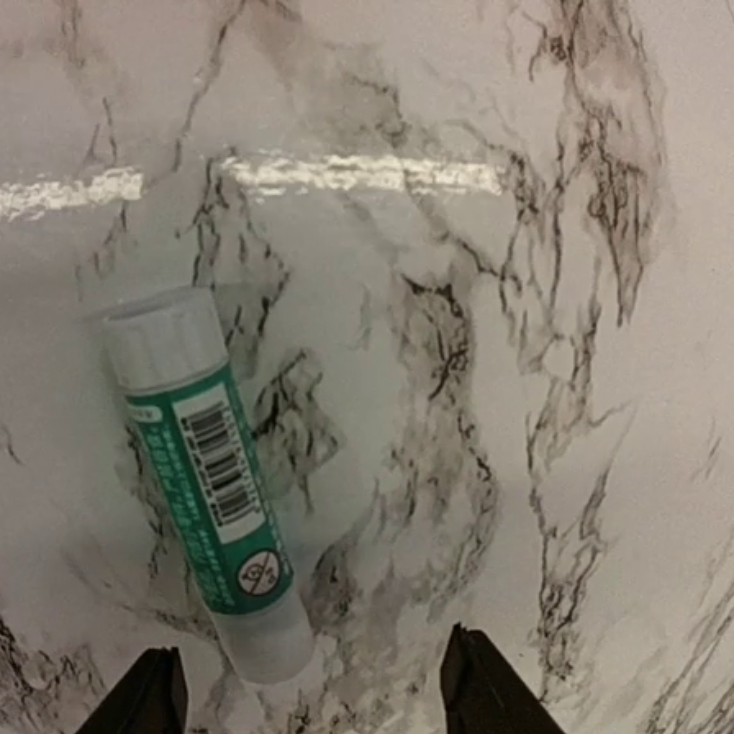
(1) Which way is the green printed label at x=194, y=426 from the gripper, left or right?
[A] right
[B] left
Solution: B
(2) how far away is the small white cap at x=164, y=339 from the camera in this shot
[A] 37.0 centimeters
[B] 8.6 centimeters
[C] 17.9 centimeters
Solution: B
(3) find the forward offset of the green printed label at x=194, y=426 from the fingertips along the tool axis
Use cm.
Solution: 1.8 centimeters
(4) Check: the small white cap at x=164, y=339 lies to the left of the end effector?
[A] No
[B] Yes
Solution: B
(5) in my own camera frame should I move up or down so I'm pointing straight at the small white cap at x=164, y=339
[A] down
[B] up
Solution: B
